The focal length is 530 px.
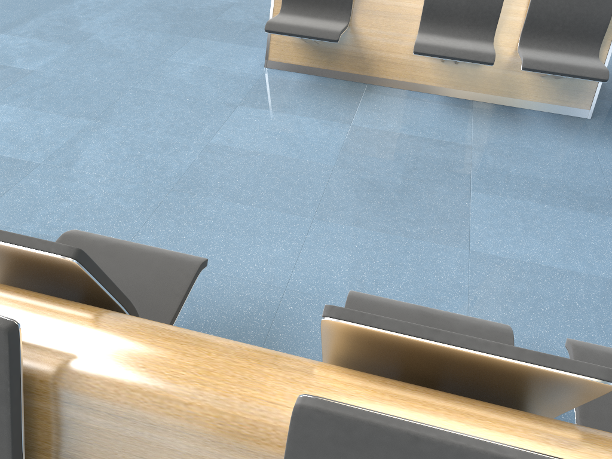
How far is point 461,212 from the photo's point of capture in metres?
2.66

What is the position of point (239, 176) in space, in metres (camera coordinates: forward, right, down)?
(2.79, -0.35, -0.28)

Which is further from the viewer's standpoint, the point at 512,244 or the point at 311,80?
the point at 311,80

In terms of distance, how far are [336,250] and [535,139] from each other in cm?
169

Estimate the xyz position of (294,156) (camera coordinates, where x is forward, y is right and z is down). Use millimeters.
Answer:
(2972, -65, -407)

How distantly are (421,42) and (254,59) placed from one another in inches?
51.4

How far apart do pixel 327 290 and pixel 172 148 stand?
52.9 inches

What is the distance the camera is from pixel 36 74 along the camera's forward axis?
3.60m

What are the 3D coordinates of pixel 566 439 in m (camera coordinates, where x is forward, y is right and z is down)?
(0.87, 0.43, 0.35)

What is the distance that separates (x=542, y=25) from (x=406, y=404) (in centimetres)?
324

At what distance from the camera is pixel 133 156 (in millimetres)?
2881

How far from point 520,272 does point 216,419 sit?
182 cm

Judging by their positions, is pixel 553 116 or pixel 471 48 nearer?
pixel 471 48

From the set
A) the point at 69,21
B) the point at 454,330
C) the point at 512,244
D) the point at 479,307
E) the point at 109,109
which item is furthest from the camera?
the point at 69,21

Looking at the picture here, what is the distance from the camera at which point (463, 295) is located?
87.0 inches

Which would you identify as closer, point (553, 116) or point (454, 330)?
point (454, 330)

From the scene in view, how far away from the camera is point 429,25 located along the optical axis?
3535 mm

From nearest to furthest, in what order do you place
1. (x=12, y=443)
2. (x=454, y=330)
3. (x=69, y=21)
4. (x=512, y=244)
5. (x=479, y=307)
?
1. (x=12, y=443)
2. (x=454, y=330)
3. (x=479, y=307)
4. (x=512, y=244)
5. (x=69, y=21)

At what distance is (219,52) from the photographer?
13.3ft

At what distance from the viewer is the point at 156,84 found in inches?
141

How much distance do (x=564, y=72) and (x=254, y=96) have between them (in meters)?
1.91

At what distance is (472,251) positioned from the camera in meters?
2.43

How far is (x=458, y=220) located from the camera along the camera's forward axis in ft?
8.54
